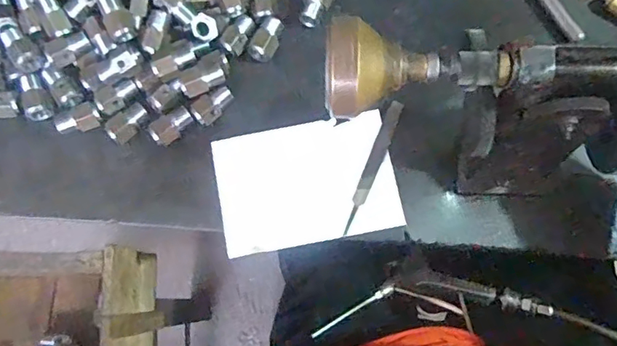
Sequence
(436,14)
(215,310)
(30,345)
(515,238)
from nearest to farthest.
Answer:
1. (515,238)
2. (436,14)
3. (30,345)
4. (215,310)

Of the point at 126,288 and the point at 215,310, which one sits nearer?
the point at 126,288

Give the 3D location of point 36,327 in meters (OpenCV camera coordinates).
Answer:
(-0.344, 0.195, 0.652)

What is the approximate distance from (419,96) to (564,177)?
0.476ft

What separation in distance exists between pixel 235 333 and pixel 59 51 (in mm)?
707

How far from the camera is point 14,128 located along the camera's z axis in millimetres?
479

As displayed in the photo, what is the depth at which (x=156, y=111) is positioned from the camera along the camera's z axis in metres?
0.468

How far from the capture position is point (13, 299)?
0.656m

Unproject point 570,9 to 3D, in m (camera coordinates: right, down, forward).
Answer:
(0.254, -0.160, 0.502)

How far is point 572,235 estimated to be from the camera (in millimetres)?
458

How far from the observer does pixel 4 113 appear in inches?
18.83

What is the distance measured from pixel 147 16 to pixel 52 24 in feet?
0.279

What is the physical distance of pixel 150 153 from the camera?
48.2 cm

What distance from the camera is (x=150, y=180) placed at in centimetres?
48.5

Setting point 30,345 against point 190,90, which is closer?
point 190,90

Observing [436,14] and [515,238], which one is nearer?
[515,238]

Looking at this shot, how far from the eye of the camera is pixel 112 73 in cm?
46.0

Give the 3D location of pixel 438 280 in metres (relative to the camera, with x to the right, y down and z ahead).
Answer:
(0.148, 0.123, 0.587)

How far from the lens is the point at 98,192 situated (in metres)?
0.484

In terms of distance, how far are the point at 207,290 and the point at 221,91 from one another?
64.1 centimetres

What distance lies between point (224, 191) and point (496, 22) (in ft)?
1.040

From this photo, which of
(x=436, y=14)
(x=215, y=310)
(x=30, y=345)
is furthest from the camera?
(x=215, y=310)

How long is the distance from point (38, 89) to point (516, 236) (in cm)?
45.9
